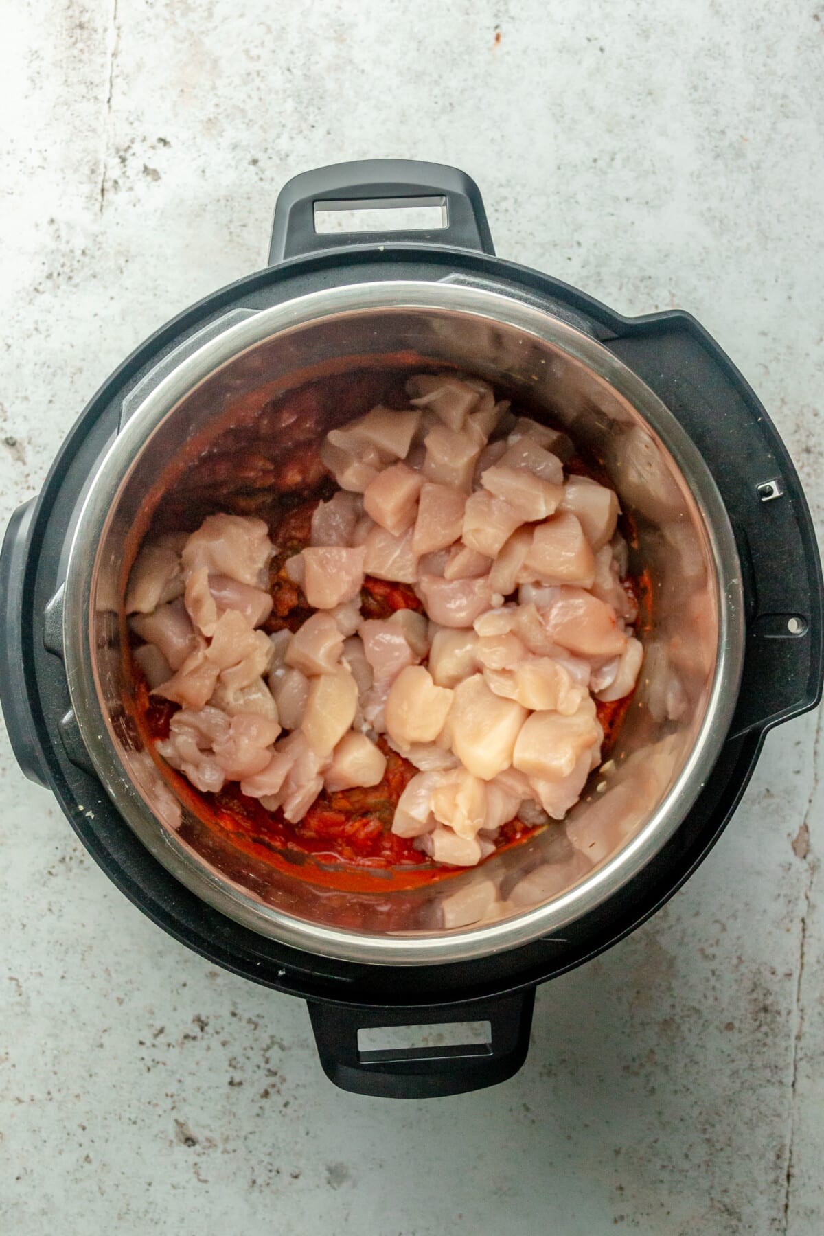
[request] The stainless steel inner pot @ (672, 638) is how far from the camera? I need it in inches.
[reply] The stainless steel inner pot @ (672, 638) lies at roughly 19.4 inches from the camera.
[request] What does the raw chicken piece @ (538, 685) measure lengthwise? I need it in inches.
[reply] Measured along its longest side, the raw chicken piece @ (538, 685) is about 1.6 inches.
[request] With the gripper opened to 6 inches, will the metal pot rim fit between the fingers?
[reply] No.
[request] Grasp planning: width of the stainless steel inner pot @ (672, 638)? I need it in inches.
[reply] For the stainless steel inner pot @ (672, 638), the width is 9.4 inches.
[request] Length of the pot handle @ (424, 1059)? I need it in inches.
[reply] Judging from the image, the pot handle @ (424, 1059) is about 3.1 inches long.
